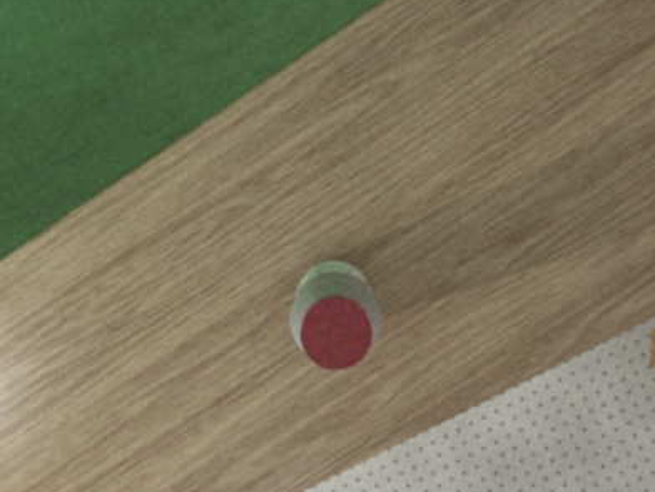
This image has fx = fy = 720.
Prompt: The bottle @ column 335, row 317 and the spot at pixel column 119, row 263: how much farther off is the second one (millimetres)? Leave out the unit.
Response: 137

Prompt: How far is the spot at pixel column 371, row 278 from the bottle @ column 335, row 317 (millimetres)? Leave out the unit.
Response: 140

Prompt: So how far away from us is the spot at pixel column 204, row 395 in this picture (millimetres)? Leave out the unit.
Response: 439

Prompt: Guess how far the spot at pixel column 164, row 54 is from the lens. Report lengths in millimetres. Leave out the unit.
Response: 863

